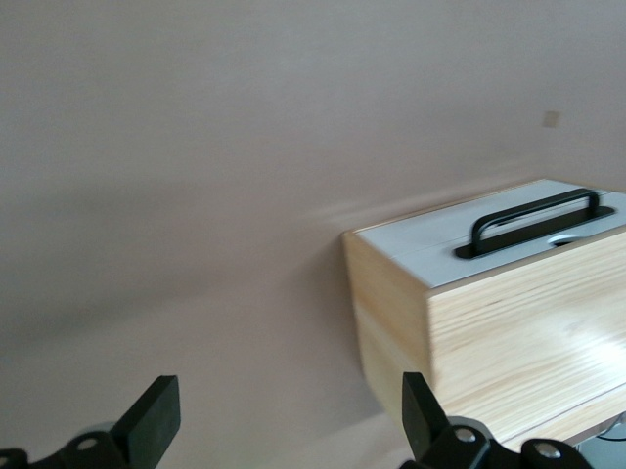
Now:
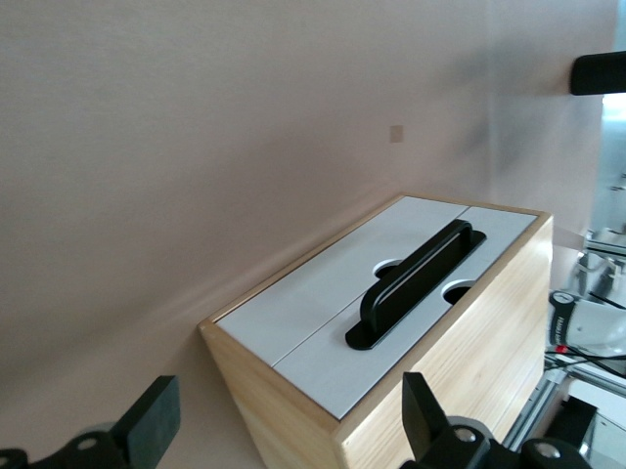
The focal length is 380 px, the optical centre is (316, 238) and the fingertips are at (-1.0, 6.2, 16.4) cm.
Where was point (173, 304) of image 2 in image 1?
[330, 210]
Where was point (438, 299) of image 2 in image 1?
[545, 243]
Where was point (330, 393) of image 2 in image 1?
[430, 275]
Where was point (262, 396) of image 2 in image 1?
[378, 283]
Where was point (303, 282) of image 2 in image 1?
[431, 220]
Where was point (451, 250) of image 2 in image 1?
[574, 216]
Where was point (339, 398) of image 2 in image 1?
[436, 278]
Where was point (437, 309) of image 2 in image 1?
[541, 247]
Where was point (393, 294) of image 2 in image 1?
[506, 233]
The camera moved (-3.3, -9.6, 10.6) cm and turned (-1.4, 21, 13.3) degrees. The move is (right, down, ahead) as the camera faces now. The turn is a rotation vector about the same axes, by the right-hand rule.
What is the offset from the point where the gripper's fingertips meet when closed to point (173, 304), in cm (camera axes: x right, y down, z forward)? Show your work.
In image 1: (330, 210)
Lens distortion: small
Without the rotation = (330, 210) rotated by (1.4, -21, -13.3) degrees = (179, 213)
Shift in y = 213 − 304 = -91 px
Pixels from centre = 213 − 238 = -25 px
Depth = (focal length × move down − pixels from centre × move ahead) ÷ shift = (380 × (-9.6) − (-25) × 10.6) ÷ (-91) = (-3648 − (-265)) ÷ (-91) = -3383 ÷ (-91) = 37.2 cm
Right of the camera = (x − centre x) × depth ÷ focal length = (173 − 316) × 37.2 ÷ 380 = -14.0 cm
Down from the camera = (y − centre y) × depth ÷ focal length = (304 − 238) × 37.2 ÷ 380 = 6.5 cm
From the fingertips = (right, down, depth) − fingertips = (-14.0, 6.5, 37.2) − (-1.0, 6.2, 16.4) = (-13.0, 0.3, 20.8) cm
Between the fingers? no
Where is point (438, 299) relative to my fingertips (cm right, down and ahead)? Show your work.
In image 1: (545, 243)
Lens distortion: small
Without the rotation = (545, 243) rotated by (1.4, -21, -13.3) degrees = (380, 202)
Shift in y = 202 − 299 = -97 px
Pixels from centre = 202 − 238 = -36 px
Depth = (focal length × move down − pixels from centre × move ahead) ÷ shift = (380 × (-9.6) − (-36) × 10.6) ÷ (-97) = (-3648 − (-381.6)) ÷ (-97) = -3266.4 ÷ (-97) = 33.7 cm
Right of the camera = (x − centre x) × depth ÷ focal length = (438 − 316) × 33.7 ÷ 380 = 10.8 cm
Down from the camera = (y − centre y) × depth ÷ focal length = (299 − 238) × 33.7 ÷ 380 = 5.4 cm
From the fingertips = (right, down, depth) − fingertips = (10.8, 5.4, 33.7) − (-1.0, 6.2, 16.4) = (11.8, -0.8, 17.3) cm
Between the fingers? no
